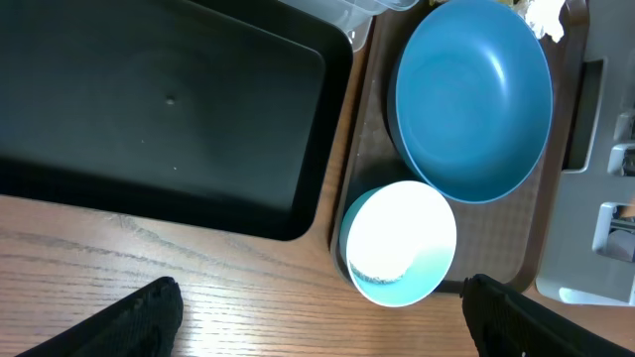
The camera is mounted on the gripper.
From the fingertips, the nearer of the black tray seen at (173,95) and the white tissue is the black tray.
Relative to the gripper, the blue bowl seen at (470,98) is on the right.
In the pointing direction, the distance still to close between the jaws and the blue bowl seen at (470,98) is 0.298 meters.
